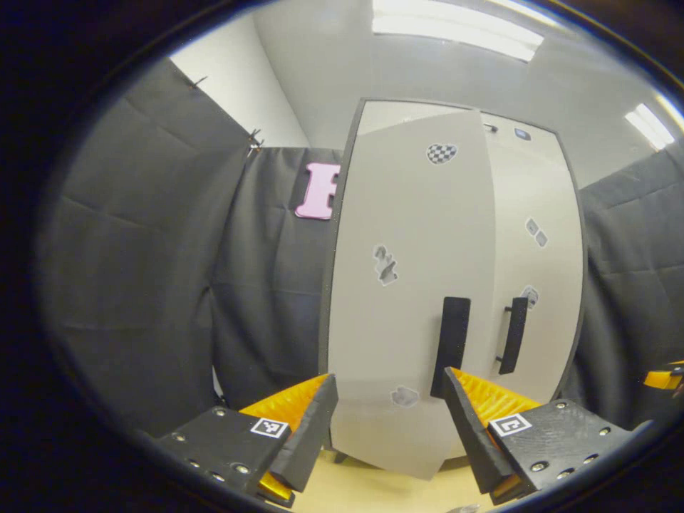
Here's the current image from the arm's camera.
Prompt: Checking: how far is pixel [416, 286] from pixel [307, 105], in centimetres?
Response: Roughly 260.6 centimetres in a straight line.

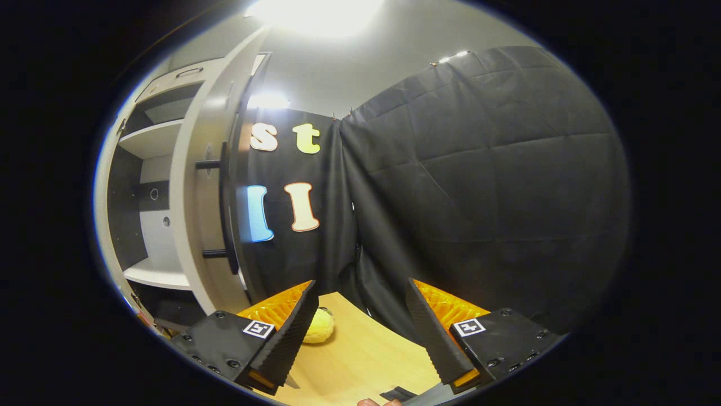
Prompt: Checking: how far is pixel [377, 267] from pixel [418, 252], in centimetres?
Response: Roughly 33.8 centimetres in a straight line.

